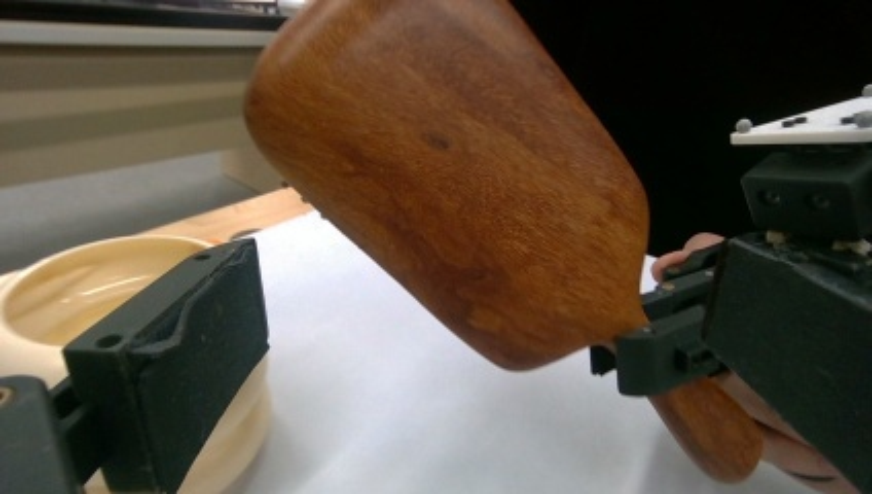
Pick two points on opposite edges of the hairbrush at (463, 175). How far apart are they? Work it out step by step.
Actual size ≈ 8.1 cm
Endpoints: (378, 261), (563, 76)
Size in pixels = √((563 − 378)² + (261 − 76)²) = 262 px
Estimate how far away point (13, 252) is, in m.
1.401
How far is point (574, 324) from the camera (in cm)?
14.5
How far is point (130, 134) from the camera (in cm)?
134.6
